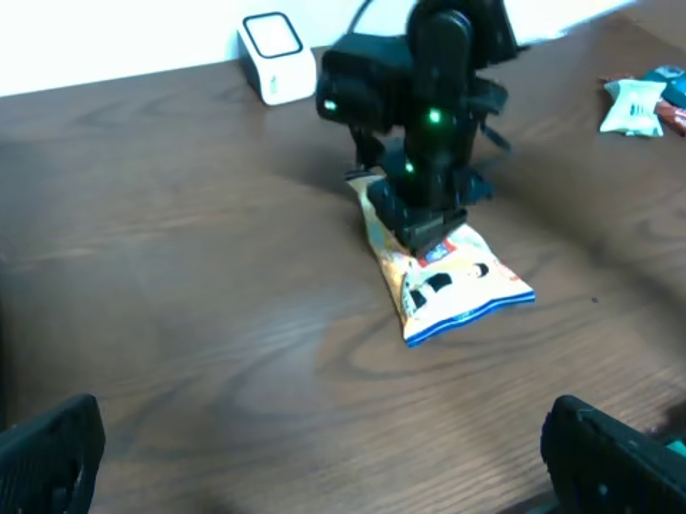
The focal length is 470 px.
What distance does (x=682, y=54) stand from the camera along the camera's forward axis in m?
0.904

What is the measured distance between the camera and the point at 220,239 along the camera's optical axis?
511mm

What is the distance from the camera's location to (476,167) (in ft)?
2.084

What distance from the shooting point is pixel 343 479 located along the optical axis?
0.373 m

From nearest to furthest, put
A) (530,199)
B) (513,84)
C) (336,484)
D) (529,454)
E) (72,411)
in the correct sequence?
(72,411) < (336,484) < (529,454) < (530,199) < (513,84)

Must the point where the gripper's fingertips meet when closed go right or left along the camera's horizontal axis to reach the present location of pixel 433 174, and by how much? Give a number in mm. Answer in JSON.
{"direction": "right", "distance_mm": 78}

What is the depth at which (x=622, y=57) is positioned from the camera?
87.9 centimetres

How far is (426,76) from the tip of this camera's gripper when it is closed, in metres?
0.280

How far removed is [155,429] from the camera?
0.378m

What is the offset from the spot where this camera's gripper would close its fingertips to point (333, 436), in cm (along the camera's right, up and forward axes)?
(-0.3, -11.8, 29.7)

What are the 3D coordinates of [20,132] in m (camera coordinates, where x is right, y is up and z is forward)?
(-0.430, 0.167, 0.592)

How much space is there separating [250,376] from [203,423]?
0.186 feet

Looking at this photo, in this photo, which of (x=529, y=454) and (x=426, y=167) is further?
(x=529, y=454)

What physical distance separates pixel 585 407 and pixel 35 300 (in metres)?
0.495

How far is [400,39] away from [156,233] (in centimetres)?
32.5

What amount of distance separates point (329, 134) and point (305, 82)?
9.6cm

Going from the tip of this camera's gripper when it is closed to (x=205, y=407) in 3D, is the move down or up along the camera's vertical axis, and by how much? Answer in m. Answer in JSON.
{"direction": "down", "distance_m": 0.096}

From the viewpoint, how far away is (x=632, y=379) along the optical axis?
0.457m

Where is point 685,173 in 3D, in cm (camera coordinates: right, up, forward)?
(48.2, 11.8, 67.3)

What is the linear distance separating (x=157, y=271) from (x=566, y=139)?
598mm

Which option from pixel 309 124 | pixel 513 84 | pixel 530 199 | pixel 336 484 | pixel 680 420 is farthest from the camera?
pixel 513 84

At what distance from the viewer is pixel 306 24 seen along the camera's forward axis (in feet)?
2.519

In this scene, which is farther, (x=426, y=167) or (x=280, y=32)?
(x=280, y=32)

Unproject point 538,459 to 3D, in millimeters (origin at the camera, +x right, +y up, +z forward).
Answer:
(165, -172, 401)

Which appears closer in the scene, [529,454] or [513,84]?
[529,454]

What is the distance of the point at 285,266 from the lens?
49.8 cm

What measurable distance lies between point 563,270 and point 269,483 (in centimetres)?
38.8
